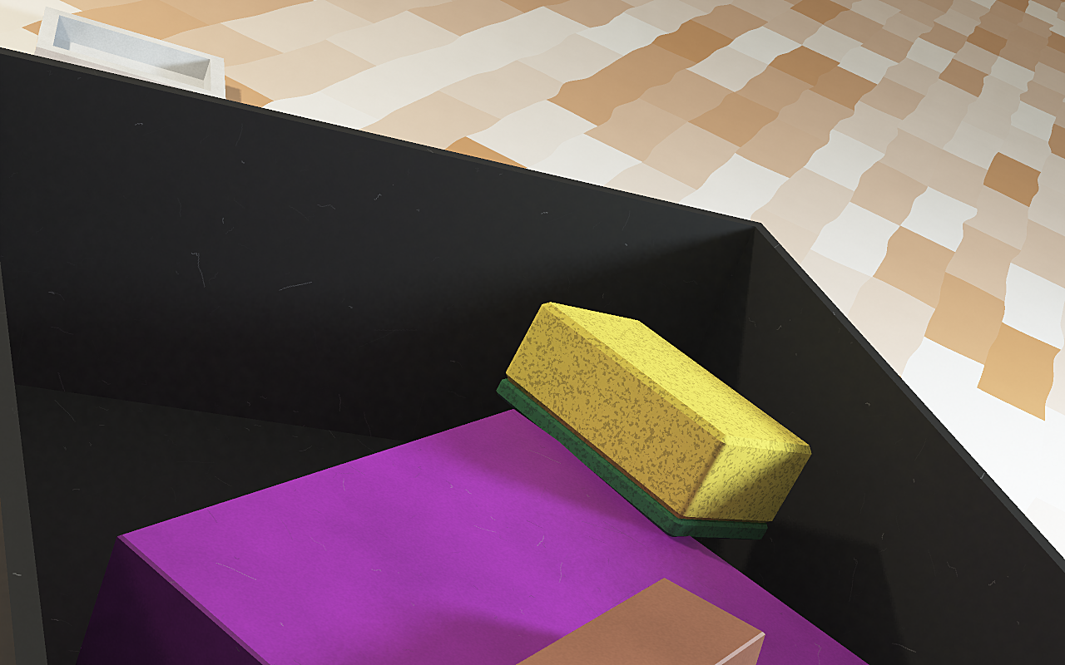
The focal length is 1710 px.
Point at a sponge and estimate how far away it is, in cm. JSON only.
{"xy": [653, 424], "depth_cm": 52.3}
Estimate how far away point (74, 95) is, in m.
0.540
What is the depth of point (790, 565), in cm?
59.5
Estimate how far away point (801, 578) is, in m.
0.588
